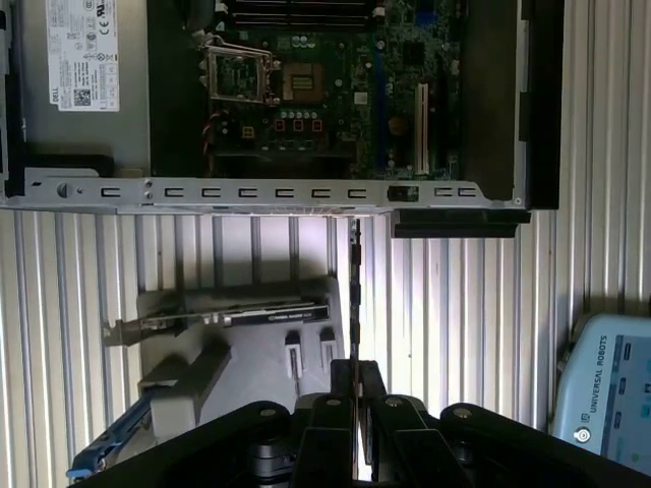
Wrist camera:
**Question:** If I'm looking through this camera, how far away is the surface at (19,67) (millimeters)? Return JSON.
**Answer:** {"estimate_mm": 245}

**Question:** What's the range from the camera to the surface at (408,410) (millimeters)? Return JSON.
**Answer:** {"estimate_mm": 114}

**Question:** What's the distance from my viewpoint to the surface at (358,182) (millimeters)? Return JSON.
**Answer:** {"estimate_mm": 244}

